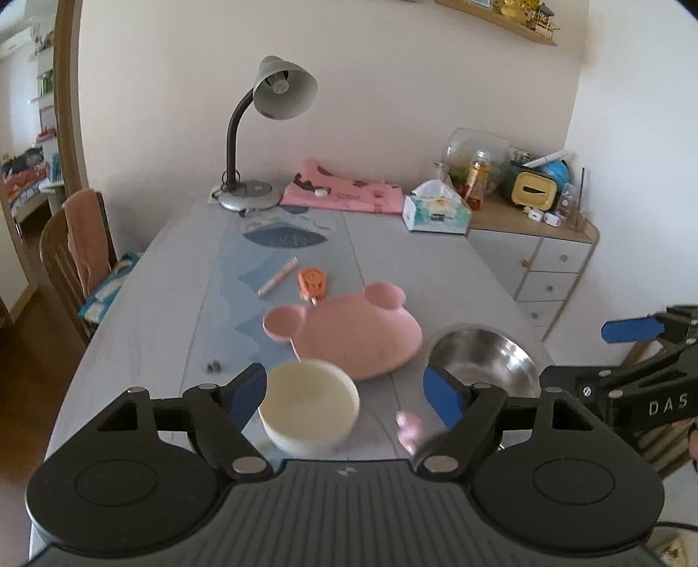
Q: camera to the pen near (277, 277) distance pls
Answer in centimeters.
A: Around 59.2 cm
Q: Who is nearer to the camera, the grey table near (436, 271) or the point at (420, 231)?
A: The grey table near (436, 271)
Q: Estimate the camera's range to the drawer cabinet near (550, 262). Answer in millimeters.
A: Around 966 mm
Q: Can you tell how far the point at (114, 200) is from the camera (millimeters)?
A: Around 966 mm
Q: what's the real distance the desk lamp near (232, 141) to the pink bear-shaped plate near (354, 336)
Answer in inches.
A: Around 24.3 in
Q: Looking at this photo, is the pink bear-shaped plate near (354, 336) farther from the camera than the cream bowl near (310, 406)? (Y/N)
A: Y
